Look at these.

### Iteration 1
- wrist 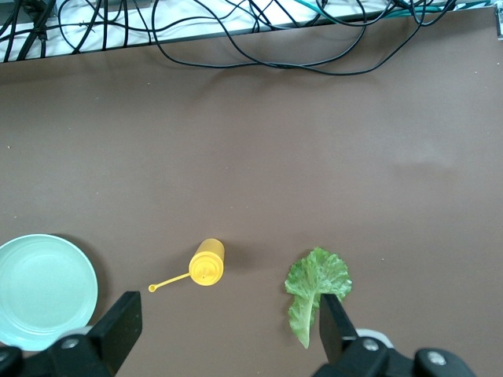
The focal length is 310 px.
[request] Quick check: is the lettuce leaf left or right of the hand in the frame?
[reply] Right
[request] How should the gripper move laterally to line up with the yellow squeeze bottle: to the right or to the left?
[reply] Left

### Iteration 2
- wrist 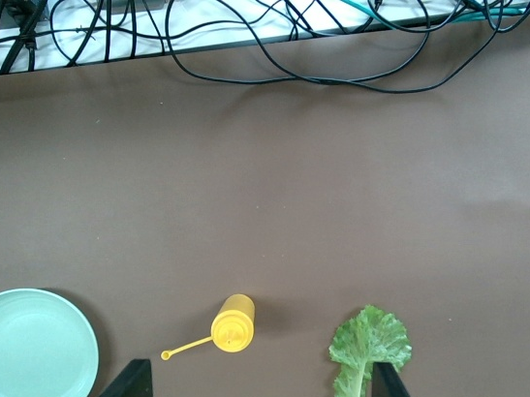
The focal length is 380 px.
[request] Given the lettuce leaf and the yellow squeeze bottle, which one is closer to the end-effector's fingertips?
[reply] The yellow squeeze bottle

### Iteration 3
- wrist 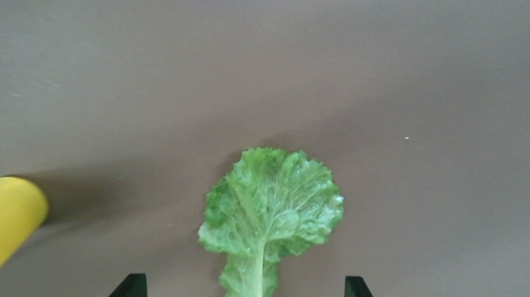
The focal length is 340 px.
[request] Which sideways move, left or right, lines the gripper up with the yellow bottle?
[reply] Left
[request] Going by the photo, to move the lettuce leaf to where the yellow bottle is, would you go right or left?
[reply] Left
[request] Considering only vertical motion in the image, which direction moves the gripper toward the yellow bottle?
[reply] Up
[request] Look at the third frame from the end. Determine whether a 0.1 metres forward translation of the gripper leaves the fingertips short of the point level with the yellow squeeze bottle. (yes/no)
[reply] Yes
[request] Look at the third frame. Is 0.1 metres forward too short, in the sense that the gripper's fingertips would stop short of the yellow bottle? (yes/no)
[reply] No
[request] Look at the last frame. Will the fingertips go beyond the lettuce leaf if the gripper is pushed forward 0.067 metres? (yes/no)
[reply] No
